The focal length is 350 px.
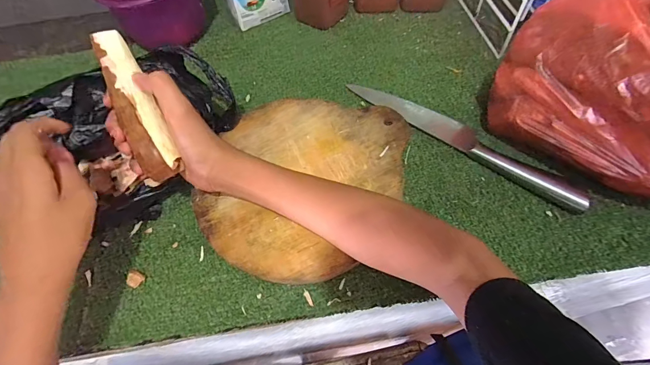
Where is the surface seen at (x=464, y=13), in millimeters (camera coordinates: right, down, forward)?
(232, -282, 576)

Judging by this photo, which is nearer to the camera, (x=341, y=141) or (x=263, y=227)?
(x=263, y=227)

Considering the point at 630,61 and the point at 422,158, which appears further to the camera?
the point at 422,158

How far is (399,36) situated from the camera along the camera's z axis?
55.6cm

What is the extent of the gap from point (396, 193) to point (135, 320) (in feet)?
0.99

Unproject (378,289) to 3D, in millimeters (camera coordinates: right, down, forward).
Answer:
(54, 108, 347)

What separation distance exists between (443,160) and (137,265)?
0.37 m

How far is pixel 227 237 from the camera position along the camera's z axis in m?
0.36

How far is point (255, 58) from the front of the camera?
547mm

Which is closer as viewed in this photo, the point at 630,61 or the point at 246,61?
the point at 630,61

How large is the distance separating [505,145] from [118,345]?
0.49m

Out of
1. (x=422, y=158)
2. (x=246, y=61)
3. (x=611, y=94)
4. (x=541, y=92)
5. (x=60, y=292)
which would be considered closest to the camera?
(x=60, y=292)

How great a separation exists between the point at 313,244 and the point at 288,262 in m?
0.03

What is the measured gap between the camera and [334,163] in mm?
408

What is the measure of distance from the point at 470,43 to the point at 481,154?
0.757ft

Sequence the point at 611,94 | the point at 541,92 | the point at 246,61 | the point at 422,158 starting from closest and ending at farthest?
the point at 611,94 < the point at 541,92 < the point at 422,158 < the point at 246,61

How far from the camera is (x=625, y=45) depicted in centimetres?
29.2

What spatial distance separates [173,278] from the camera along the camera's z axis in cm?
36.7

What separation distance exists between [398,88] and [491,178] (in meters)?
0.18

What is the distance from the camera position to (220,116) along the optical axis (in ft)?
1.38

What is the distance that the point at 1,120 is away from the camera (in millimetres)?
357

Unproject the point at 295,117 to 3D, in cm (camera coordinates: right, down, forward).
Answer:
(-3.8, -8.3, 44.5)

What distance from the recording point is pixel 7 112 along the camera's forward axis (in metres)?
0.36
